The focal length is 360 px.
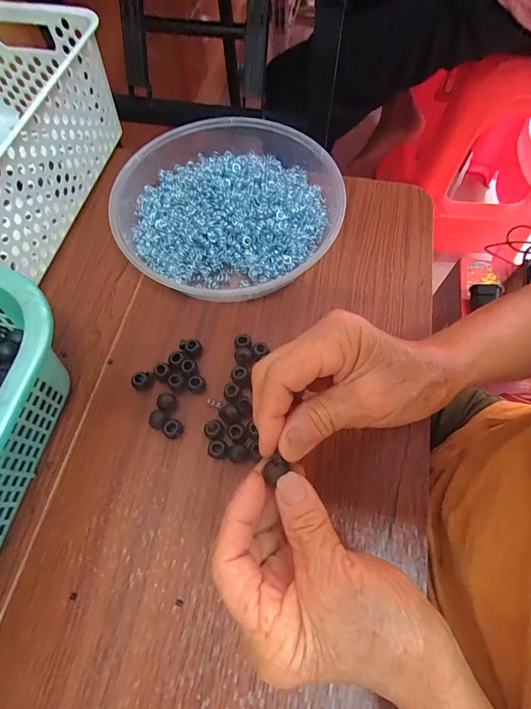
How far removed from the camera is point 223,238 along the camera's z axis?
0.351m

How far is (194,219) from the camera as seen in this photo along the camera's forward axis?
0.351 metres

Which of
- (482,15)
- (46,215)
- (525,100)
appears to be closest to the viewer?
(46,215)

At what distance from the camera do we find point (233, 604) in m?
0.157

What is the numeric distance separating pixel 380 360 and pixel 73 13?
47.8 cm

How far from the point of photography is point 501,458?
28.0 centimetres

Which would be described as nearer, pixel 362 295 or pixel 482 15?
pixel 362 295

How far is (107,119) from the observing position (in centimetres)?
41.6

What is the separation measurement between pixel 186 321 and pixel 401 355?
216 mm

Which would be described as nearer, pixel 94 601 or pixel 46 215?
pixel 94 601

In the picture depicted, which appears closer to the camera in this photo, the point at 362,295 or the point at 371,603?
the point at 371,603

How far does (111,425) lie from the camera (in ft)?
0.998

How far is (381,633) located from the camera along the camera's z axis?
15.1 cm

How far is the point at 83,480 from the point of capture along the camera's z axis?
0.942 ft

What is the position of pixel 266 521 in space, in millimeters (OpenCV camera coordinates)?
(1, 95, 204)

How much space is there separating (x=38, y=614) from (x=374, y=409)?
270 mm

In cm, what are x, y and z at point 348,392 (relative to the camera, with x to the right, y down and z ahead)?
(4.3, 2.0, 18.6)

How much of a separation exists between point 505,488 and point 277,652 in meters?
0.205

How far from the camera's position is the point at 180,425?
0.292 metres

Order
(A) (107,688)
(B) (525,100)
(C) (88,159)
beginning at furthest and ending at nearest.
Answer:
1. (B) (525,100)
2. (C) (88,159)
3. (A) (107,688)

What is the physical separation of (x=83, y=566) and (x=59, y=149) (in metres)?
0.374

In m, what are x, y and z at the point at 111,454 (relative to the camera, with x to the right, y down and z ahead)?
(-0.127, 0.083, 0.296)

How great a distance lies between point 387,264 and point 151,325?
0.793 ft
